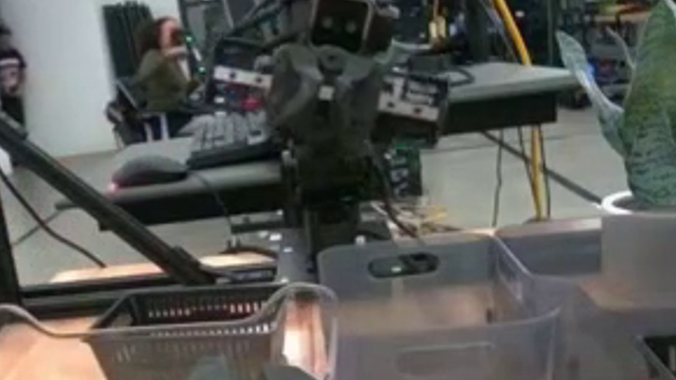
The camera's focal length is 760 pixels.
Q1. How far off is the surface at x=637, y=127 from the surface at x=45, y=54 (centimetres)? Return JSON.
A1. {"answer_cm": 424.5}

Q2. At what distance from the camera does the surface at x=96, y=136 appear (centimetres)? Return JSON.
A2. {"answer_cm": 438.3}

Q3. Which lies at the greater depth: the surface at x=45, y=54 or the surface at x=646, y=66? Return JSON.
A3. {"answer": "surface at x=45, y=54"}

Q4. I need the actual distance from the surface at x=96, y=136 to the surface at x=120, y=231, not the on-screen one. In centimetres, please. Return JSON.
A4. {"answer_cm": 383.2}

Q5. How far does the camera sit from the surface at x=565, y=341 (centimetres)? Return JSON.
A5. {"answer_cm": 53.0}

